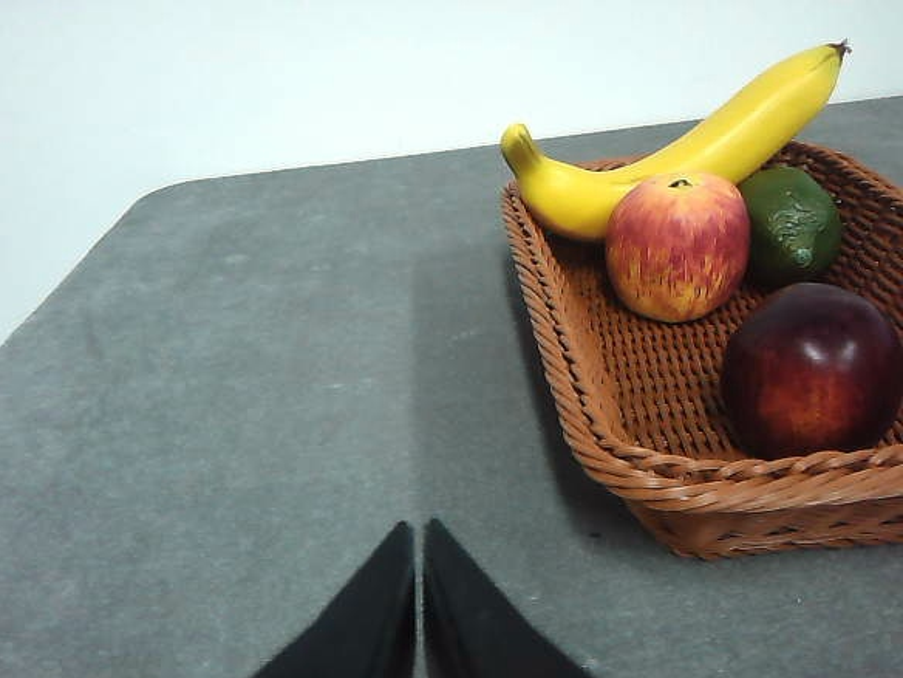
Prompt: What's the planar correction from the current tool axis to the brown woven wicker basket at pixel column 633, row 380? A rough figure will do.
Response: 99 millimeters right / 48 millimeters down.

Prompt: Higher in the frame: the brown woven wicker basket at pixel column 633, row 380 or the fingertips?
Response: The brown woven wicker basket at pixel column 633, row 380.

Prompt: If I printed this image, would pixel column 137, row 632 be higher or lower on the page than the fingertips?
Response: Lower.

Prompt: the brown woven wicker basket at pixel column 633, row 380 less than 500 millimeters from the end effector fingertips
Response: Yes.

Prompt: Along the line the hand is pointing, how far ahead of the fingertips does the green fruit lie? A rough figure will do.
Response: 250 millimeters.

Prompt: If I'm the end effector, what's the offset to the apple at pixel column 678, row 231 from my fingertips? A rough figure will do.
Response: 120 millimeters right / 17 millimeters up / 228 millimeters forward.

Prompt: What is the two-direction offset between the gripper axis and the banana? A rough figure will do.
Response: 81 millimeters right / 25 millimeters up.

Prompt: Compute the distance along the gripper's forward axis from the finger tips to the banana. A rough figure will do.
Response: 286 millimeters.

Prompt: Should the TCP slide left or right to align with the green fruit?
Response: Right.

